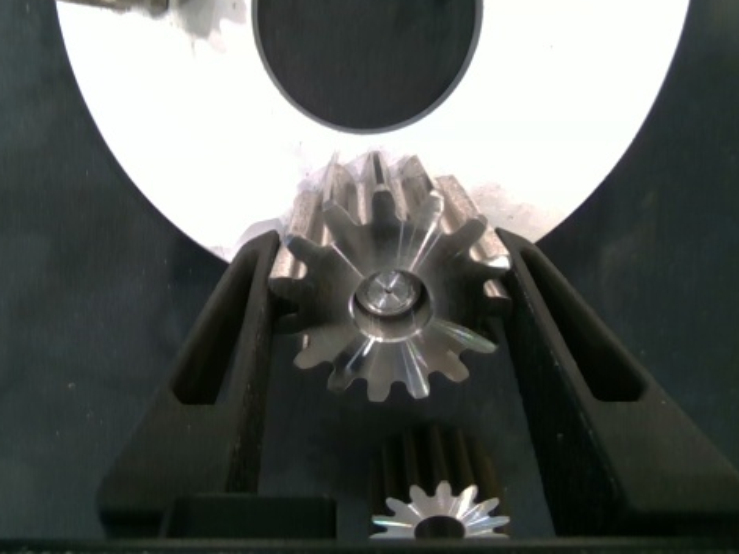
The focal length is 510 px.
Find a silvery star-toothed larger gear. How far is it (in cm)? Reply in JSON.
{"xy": [389, 264], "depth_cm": 10.0}
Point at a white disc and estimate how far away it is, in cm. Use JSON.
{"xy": [215, 145], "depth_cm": 12.4}
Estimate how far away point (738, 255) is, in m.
0.136
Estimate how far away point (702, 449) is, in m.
0.069
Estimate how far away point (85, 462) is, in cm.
17.6
